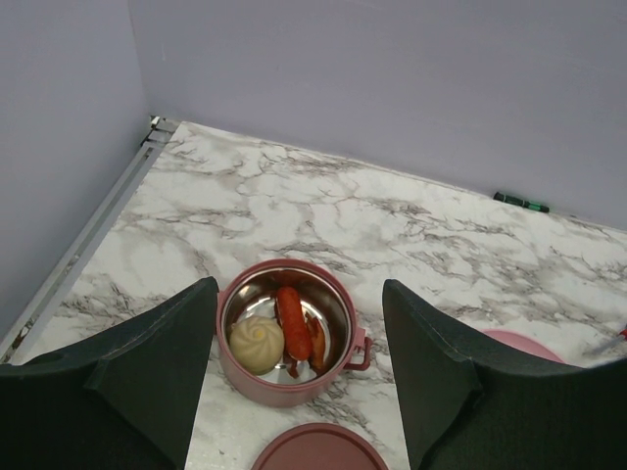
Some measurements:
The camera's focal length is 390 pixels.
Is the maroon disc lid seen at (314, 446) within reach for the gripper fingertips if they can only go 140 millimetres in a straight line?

no

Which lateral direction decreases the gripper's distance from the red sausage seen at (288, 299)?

left

